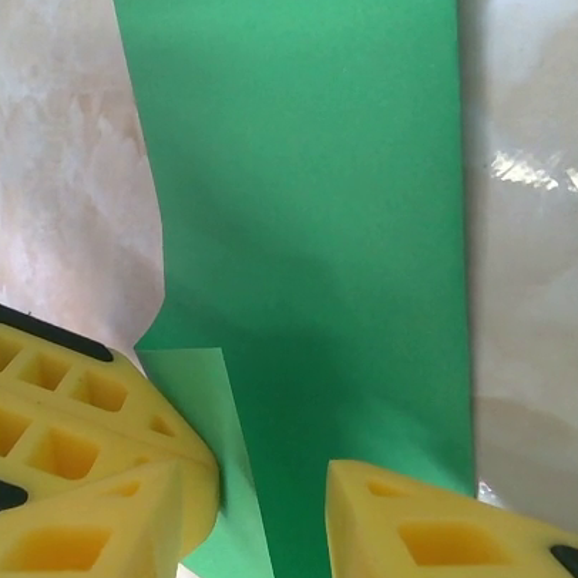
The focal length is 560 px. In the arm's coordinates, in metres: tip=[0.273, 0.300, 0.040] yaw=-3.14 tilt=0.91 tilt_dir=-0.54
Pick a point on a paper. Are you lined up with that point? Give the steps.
Paper: at (309, 141)
Going straight down, the gripper lands at: (364, 445)
Gap right in the image ≈ -0.011 m
Gap up in the image ≈ 0.062 m
Image right, in the arm's axes = (cos(yaw), sin(yaw)) = (cos(-3.14), sin(-3.14)) = (-1.000, -0.002)
Image up, in the arm's axes = (-sin(yaw), cos(yaw)) = (0.002, -1.000)
Move = gap right · image right + gap up · image up = -0.011 · (-1.000, -0.002) + 0.062 · (0.002, -1.000) = (0.011, -0.062) m
Target = tip + move = (0.273, 0.300) + (0.011, -0.062) = (0.284, 0.238) m
Length of the move = √(0.011² + (-0.062)²) = 0.063 m
Lined up (within 0.02 m)? 0.063 ≥ 0.02, so no
